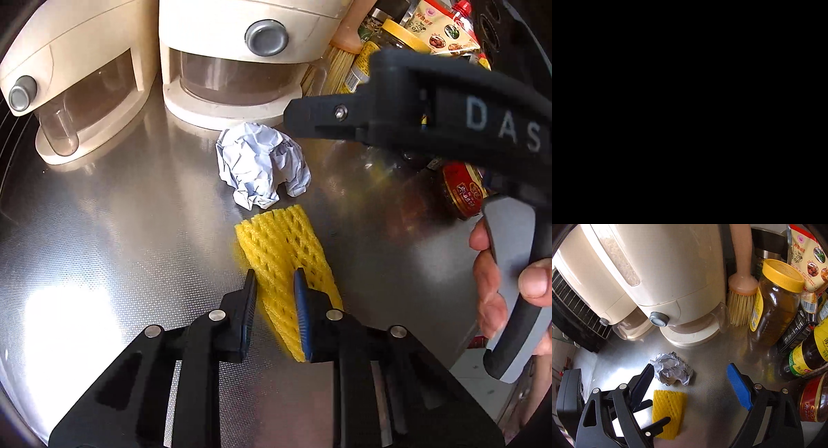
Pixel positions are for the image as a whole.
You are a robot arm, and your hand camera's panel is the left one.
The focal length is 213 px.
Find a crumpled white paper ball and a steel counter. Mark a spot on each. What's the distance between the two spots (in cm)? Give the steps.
Crumpled white paper ball: pixel (262, 166), depth ≈ 10.9 cm
Steel counter: pixel (103, 225), depth ≈ 11.3 cm
Difference across the image ≈ 11.8 cm
Depth difference = 11.3 − 10.9 = 0.4 cm
Total distance = √(difference across the image² + depth difference²) = √(11.8² + 0.4²) = 11.8 cm
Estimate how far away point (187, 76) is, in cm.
14.5
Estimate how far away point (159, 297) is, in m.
0.11
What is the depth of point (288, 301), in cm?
11.4
